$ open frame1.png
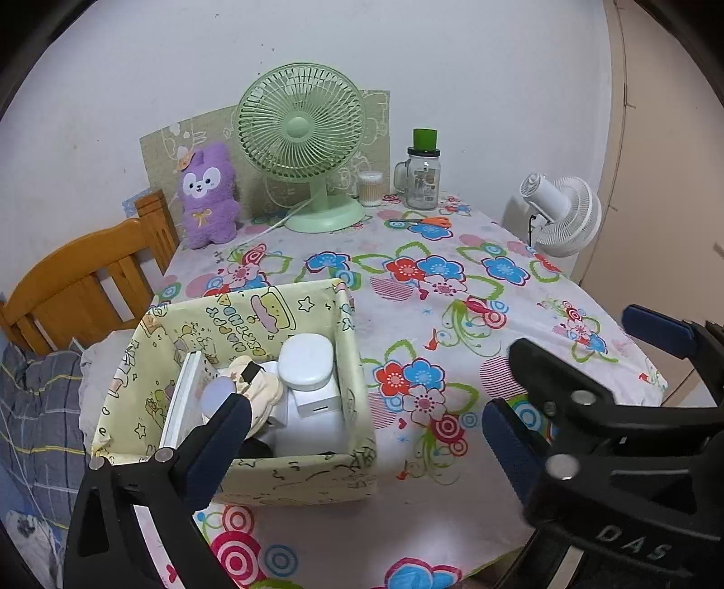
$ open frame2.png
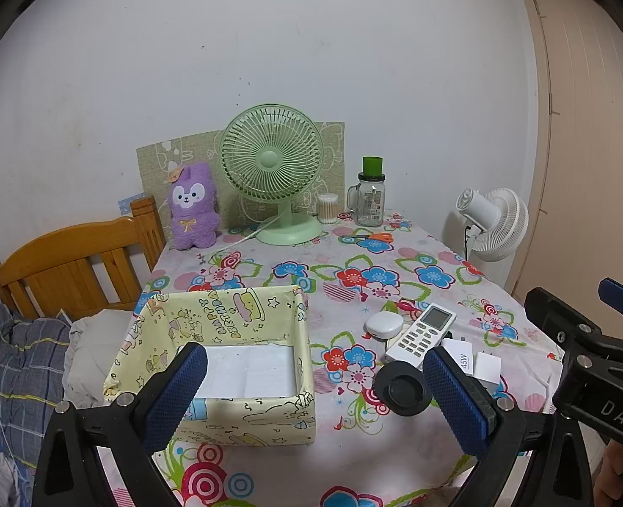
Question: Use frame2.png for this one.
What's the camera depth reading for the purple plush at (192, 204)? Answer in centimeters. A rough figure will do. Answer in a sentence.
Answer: Along the camera's viewing axis, the purple plush at (192, 204) is 59 cm out.

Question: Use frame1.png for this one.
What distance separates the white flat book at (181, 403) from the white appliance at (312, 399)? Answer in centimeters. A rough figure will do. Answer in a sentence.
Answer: A string stretched from the white flat book at (181, 403) to the white appliance at (312, 399) would measure 11 cm.

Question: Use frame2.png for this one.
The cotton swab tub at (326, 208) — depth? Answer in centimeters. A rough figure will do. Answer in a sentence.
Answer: The distance between the lens and the cotton swab tub at (326, 208) is 72 cm.

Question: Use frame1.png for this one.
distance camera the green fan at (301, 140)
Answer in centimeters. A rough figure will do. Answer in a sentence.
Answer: Seen from the camera, the green fan at (301, 140) lies at a depth of 36 cm.

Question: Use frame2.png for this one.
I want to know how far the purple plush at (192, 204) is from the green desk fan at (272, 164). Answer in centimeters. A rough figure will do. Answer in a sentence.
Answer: The straight-line distance between the purple plush at (192, 204) and the green desk fan at (272, 164) is 25 cm.

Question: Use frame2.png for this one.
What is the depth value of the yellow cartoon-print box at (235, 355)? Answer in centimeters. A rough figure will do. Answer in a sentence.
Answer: Seen from the camera, the yellow cartoon-print box at (235, 355) lies at a depth of 31 cm.

